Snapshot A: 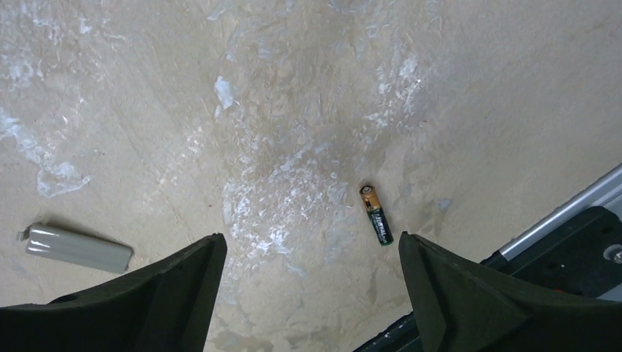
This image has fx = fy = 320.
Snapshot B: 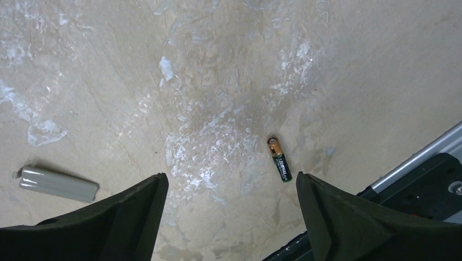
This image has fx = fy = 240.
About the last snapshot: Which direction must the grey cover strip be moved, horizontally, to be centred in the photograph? Right.
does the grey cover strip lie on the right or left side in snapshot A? Left.
